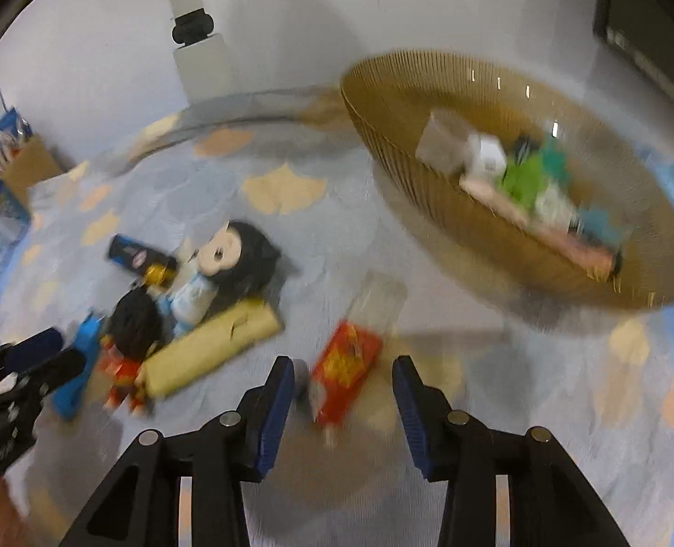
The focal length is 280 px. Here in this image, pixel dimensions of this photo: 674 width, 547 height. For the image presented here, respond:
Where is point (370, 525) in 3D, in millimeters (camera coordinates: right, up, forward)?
(14, -105, 83)

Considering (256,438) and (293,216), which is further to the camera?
(293,216)

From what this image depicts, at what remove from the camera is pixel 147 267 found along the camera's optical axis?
15.5 centimetres

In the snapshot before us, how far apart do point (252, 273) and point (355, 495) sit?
0.364ft

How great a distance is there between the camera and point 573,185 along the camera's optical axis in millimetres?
184

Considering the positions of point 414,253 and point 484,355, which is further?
point 414,253

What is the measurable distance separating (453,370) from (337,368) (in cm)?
5.4

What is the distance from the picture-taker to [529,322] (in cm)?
12.8

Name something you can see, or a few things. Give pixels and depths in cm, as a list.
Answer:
- small red printed box [345,366]: 11.8 cm

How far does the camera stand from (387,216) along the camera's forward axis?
6.79 inches

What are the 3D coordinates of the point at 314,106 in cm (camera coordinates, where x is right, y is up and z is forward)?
(-2.0, 14.9, 22.1)

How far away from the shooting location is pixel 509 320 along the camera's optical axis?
5.10 inches

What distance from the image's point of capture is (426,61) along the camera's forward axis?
0.190 m

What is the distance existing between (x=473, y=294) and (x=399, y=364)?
6.5cm

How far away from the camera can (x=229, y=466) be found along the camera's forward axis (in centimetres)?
5.6

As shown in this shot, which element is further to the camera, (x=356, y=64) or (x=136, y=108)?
(x=136, y=108)

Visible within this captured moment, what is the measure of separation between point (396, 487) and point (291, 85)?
35.5 cm

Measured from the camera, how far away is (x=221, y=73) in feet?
0.613
